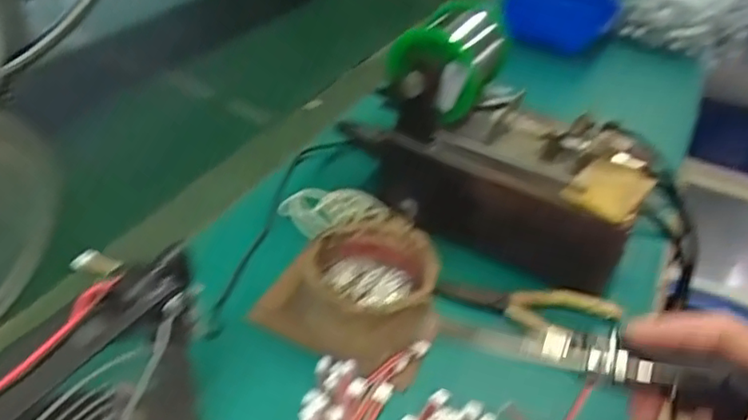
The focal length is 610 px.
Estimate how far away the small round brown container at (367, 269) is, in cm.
38.8
